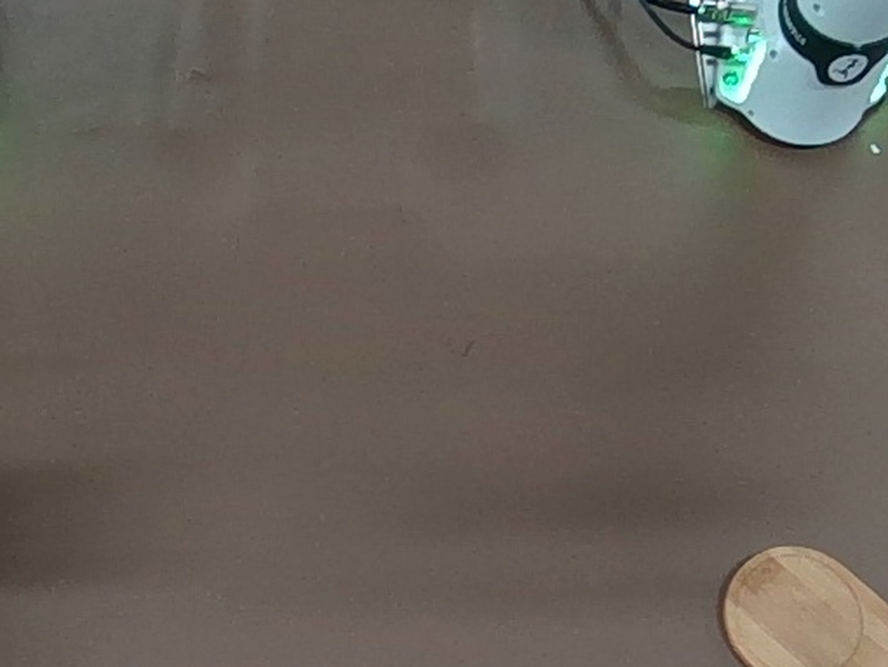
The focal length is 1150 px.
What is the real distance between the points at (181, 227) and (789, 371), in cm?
66.0
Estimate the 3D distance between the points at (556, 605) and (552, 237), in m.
0.410
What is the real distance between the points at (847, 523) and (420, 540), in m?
0.416
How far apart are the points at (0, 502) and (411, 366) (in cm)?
43.8
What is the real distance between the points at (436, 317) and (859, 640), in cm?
51.8
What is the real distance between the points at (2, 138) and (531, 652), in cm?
81.5
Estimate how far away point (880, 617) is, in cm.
107.4
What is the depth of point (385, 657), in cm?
108.3
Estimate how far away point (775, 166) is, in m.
1.268
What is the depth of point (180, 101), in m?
1.300
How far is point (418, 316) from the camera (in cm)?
121.1
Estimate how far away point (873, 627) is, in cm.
107.1
